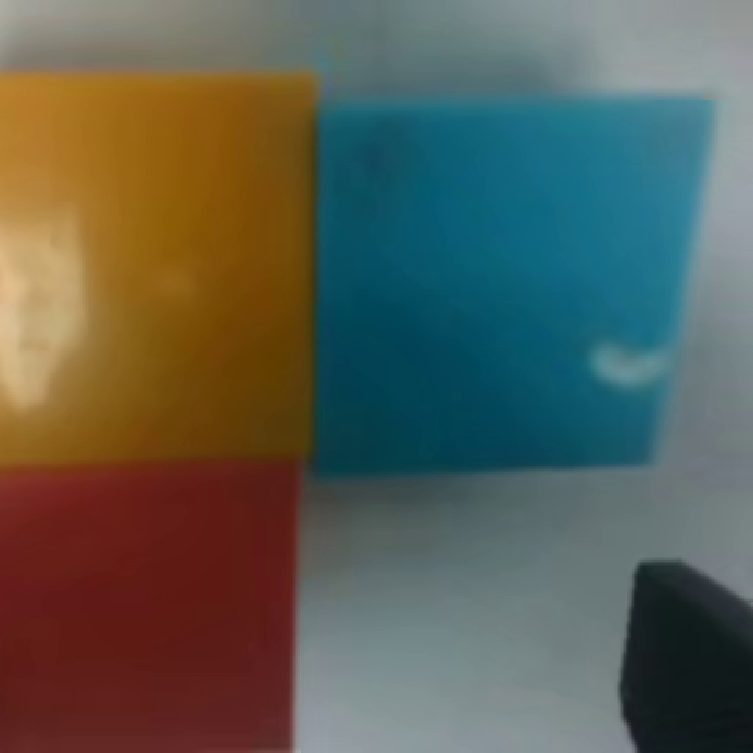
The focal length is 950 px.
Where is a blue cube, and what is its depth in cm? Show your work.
Pixel: (502, 283)
Edges: (509, 467), (518, 99)
Apparent size = √((518 − 509)² + (467 − 99)²) = 368 px
Real size ≈ 4.0 cm
Distance = focal length × real size ÷ apparent size = 950 × 4.0 ÷ 368 = 10.3 cm
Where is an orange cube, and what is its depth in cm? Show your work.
Pixel: (118, 265)
Edges: (108, 76), (111, 462)
Apparent size = √((111 − 108)² + (462 − 76)²) = 386 px
Real size ≈ 4.0 cm
Distance = focal length × real size ÷ apparent size = 950 × 4.0 ÷ 386 = 9.8 cm
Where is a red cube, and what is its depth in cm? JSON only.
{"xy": [118, 606], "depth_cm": 10.9}
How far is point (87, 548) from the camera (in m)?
0.107
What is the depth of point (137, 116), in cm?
9.6
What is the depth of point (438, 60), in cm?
13.0
